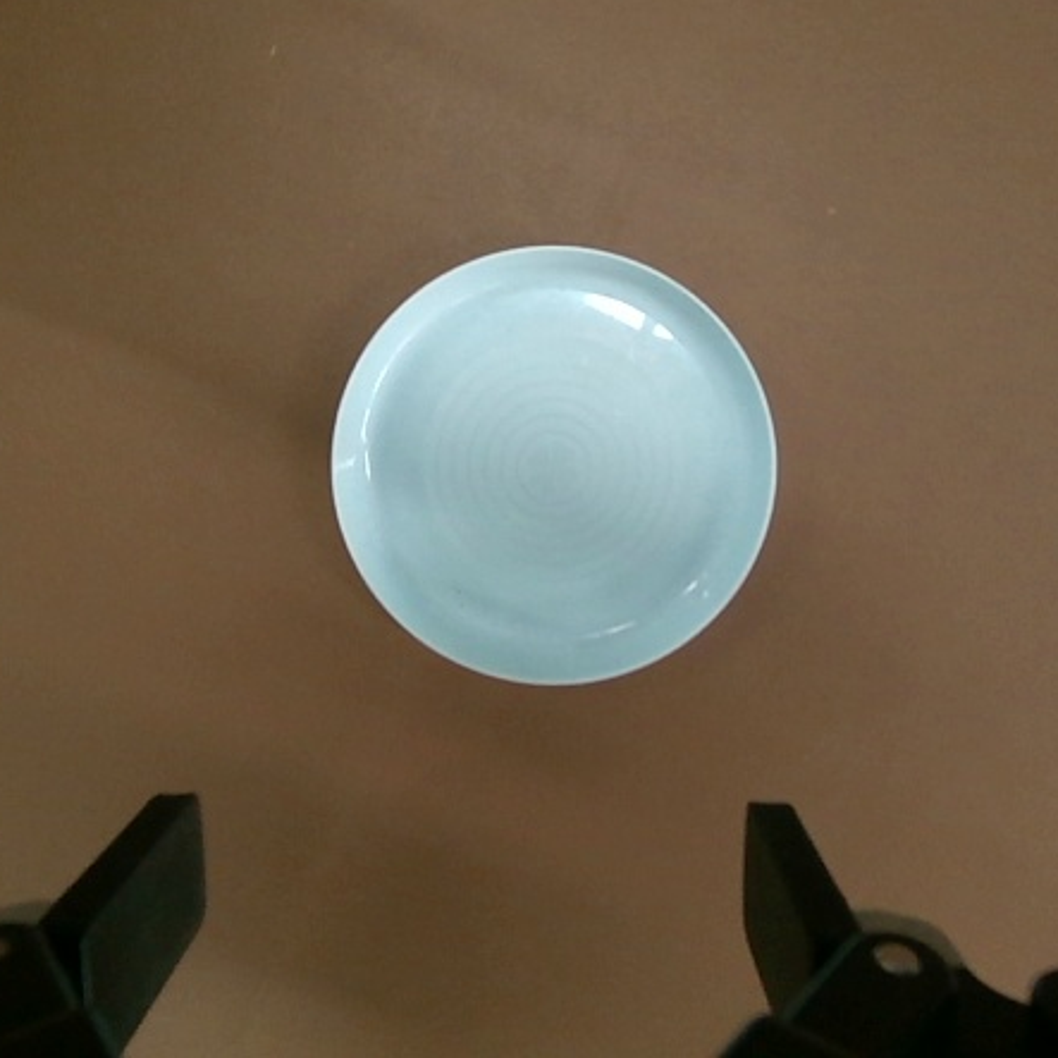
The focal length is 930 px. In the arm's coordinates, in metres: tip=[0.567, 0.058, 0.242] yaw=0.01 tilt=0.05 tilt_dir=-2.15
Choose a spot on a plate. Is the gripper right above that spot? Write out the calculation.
Plate: at (555, 438)
Where the gripper would land: (528, 538)
Gap right in the picture ≈ 0.012 m
Gap up in the picture ≈ 0.043 m
Picture right, in the arm's axes = (cos(yaw), sin(yaw)) = (cos(0.01), sin(0.01)) = (1.000, 0.010)
Picture up, in the arm's axes = (-sin(yaw), cos(yaw)) = (-0.010, 1.000)
Move = gap right · picture right + gap up · picture up = 0.012 · (1.000, 0.010) + 0.043 · (-0.010, 1.000) = (0.012, 0.043) m
New position = tip + move = (0.567, 0.058) + (0.012, 0.043) = (0.579, 0.101) m
Distance to move = √(0.012² + 0.043²) = 0.045 m
Lined up (within 0.02 m)? 0.045 ≥ 0.02, so no
